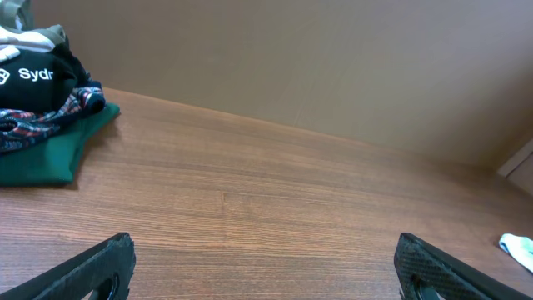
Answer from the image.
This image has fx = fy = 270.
The approach-axis offset between the TCP and the cloth at x=43, y=165 is 0.181 meters.
Measured along the approach axis, the fingertips are short of the garment at x=27, y=127 by 0.189 meters.
The lateral move that lines the hand up with the cloth at x=43, y=165 is 0.241 meters left.
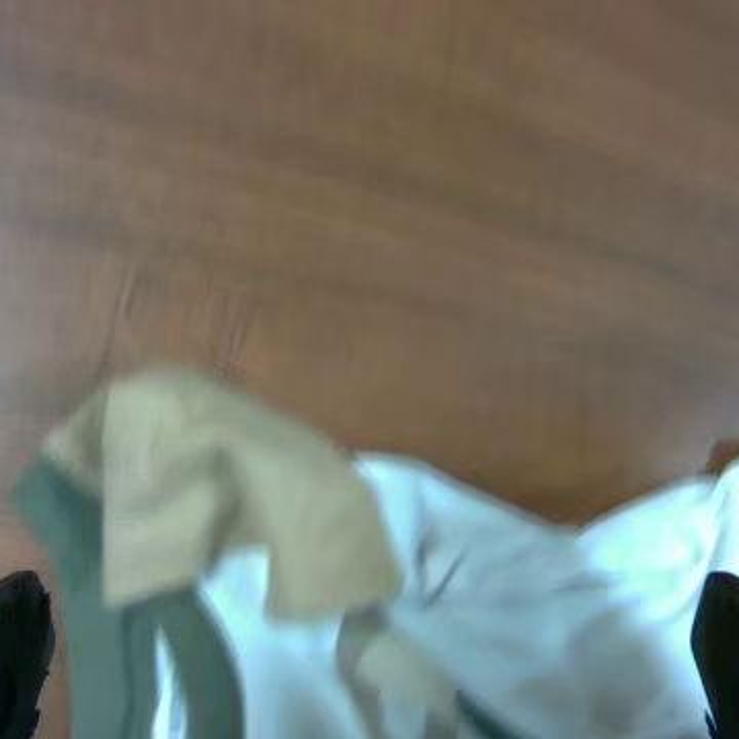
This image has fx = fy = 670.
The approach-axis offset between the TCP and the garment at x=522, y=643 is 0.095 meters.
The lateral move that lines the hand up with the garment at x=522, y=643 is 0.051 meters right.
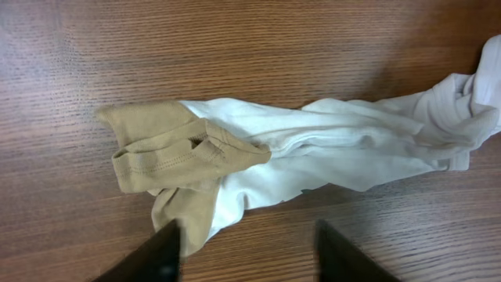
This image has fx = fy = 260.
The approach-axis offset between the TCP and the cloth at x=176, y=155 is 0.096 meters.
The lateral move that lines the hand up with the cloth at x=176, y=155 is 0.055 meters left.
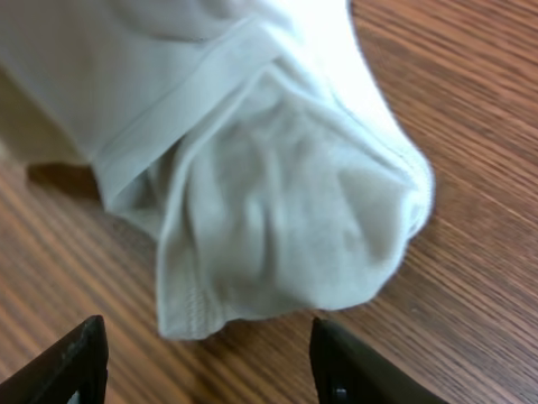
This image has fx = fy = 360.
The approach-axis offset between the TCP and the cloth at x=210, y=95 is 0.057 meters.
The lateral move that lines the hand up with the cloth is 0.003 meters left.
